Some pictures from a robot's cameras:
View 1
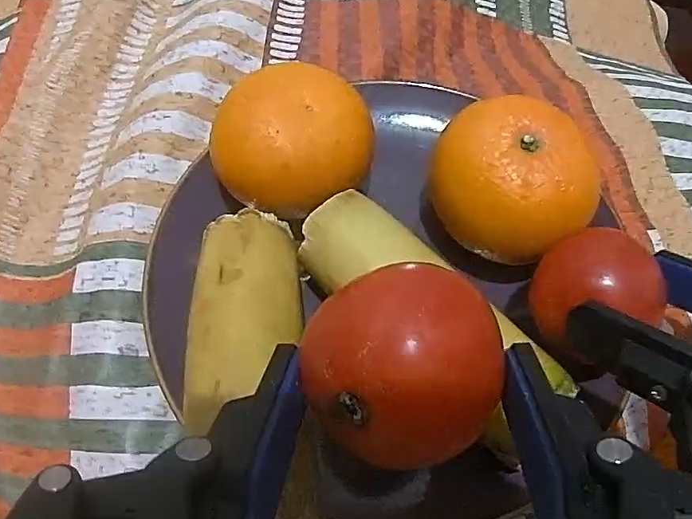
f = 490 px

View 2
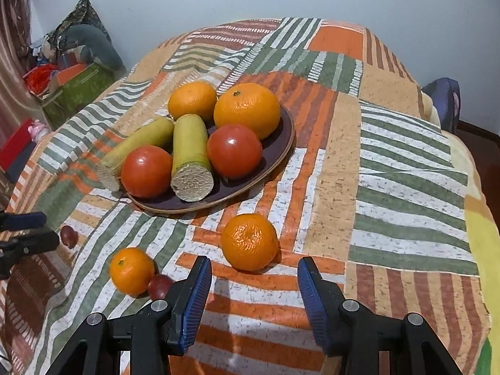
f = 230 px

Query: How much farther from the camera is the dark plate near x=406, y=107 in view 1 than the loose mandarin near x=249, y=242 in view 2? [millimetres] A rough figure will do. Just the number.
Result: 90
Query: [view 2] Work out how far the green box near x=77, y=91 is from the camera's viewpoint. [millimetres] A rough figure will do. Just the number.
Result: 963
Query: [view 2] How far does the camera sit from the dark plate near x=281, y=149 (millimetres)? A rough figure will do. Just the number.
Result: 197
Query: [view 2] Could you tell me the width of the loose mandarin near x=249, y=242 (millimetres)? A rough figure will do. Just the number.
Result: 37
